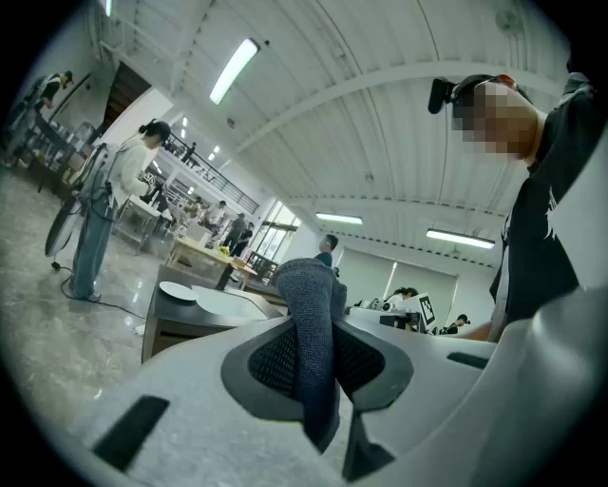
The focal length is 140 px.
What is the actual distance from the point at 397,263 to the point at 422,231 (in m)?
1.428

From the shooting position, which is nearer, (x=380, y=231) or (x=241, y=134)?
(x=241, y=134)

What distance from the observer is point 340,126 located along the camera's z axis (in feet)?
4.982

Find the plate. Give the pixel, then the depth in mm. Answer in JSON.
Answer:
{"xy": [177, 293], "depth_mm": 469}

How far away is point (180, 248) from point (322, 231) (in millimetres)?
4430

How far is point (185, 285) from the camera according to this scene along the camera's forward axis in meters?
0.588

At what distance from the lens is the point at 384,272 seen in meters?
3.807

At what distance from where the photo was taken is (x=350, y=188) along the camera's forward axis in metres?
2.597

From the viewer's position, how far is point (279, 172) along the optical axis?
122.64 inches

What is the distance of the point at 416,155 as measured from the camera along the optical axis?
1.345m

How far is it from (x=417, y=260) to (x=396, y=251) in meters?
0.618

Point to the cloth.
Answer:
[311, 291]

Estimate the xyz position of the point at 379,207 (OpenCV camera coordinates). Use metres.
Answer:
(1.338, -0.668, 2.486)

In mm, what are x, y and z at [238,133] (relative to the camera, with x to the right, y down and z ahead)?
(-1369, -2184, 2283)

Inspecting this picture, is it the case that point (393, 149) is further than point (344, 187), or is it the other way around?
point (344, 187)

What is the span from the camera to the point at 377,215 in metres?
2.928

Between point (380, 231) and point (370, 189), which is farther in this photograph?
point (380, 231)

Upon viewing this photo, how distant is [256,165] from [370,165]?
2538mm

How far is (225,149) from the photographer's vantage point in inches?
96.76
